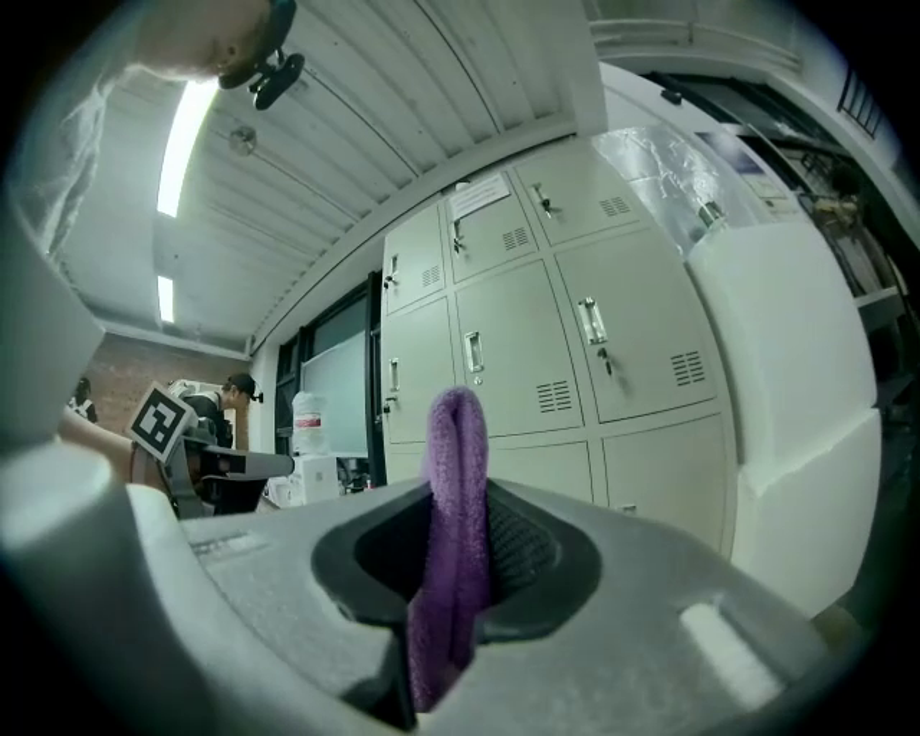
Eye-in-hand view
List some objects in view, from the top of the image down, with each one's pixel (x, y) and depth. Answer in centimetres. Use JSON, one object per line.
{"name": "metal locker cabinet", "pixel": [572, 191], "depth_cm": 49.5}
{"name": "metal locker cabinet", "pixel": [496, 233], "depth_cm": 59.8}
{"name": "metal locker cabinet", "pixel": [413, 262], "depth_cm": 75.7}
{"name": "metal locker cabinet", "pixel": [640, 318], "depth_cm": 38.4}
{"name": "metal locker cabinet", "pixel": [417, 350], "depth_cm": 66.7}
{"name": "metal locker cabinet", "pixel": [516, 355], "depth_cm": 51.0}
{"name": "clear plastic water bottle", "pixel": [308, 434], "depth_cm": 139.1}
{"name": "metal locker cabinet", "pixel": [564, 469], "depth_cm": 41.4}

